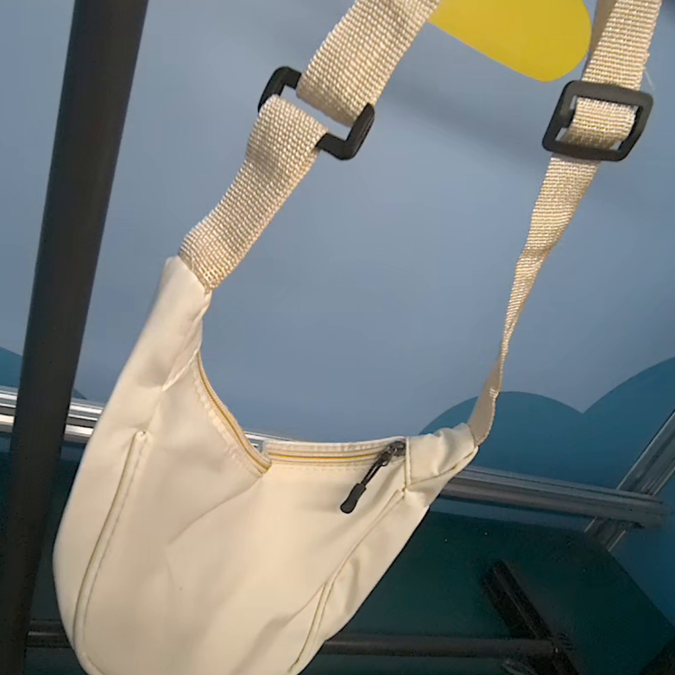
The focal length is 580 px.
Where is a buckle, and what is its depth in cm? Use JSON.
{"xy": [580, 90], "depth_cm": 21.6}
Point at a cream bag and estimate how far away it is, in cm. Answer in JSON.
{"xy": [223, 546], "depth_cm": 30.0}
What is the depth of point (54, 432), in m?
0.25
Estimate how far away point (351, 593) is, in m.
0.35
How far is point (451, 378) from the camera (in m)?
0.71
